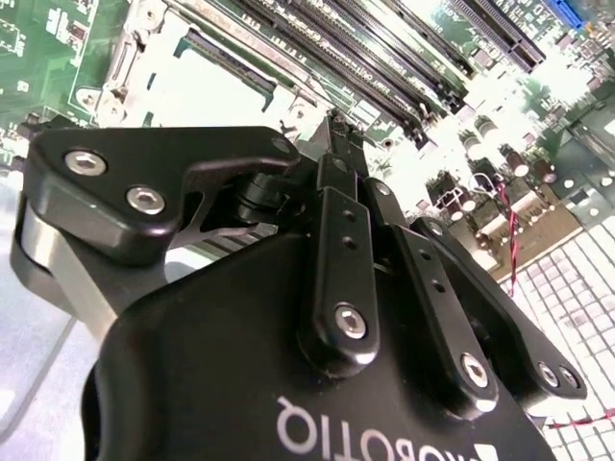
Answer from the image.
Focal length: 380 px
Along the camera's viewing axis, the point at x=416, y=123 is 0.168 m out.
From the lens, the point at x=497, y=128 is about 0.172 m away.
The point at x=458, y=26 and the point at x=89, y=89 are 0.158 m apart.
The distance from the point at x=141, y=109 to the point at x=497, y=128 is 0.159 m.
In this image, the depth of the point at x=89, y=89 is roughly 0.167 m.
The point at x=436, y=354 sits 0.077 m from the camera.
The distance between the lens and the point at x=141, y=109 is 0.166 m.
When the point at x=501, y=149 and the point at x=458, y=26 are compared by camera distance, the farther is the point at x=501, y=149.
